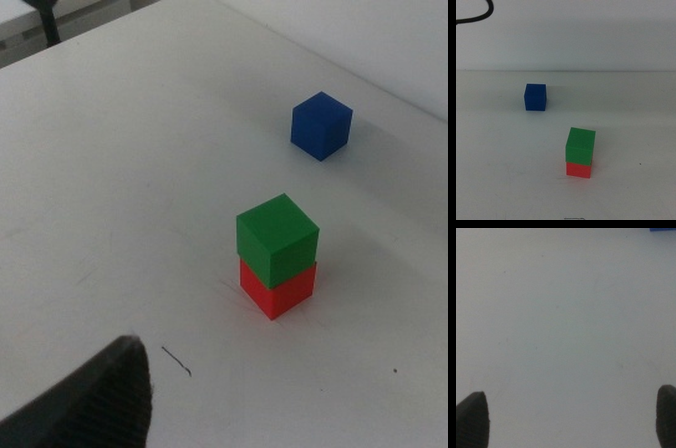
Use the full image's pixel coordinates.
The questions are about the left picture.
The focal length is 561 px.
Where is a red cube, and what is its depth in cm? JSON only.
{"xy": [277, 291], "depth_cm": 48.8}
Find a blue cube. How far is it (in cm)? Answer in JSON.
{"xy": [321, 126], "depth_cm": 63.6}
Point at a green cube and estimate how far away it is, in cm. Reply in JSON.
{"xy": [277, 234], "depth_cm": 45.4}
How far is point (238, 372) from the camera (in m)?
0.478
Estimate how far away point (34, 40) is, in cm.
89.6
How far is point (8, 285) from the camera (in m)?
0.520
